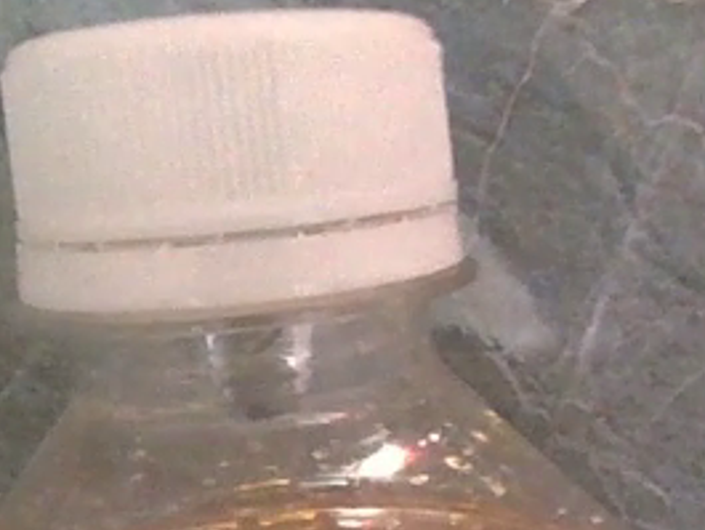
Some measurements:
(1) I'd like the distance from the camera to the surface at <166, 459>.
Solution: ~102 mm
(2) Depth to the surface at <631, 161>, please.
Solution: ~118 mm
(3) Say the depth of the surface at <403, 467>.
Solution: ~110 mm
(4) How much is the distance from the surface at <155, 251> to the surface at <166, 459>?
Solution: ~26 mm
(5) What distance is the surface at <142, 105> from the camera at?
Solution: ~84 mm
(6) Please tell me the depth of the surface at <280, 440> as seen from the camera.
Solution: ~105 mm
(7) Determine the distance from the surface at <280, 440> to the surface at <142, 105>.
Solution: ~38 mm
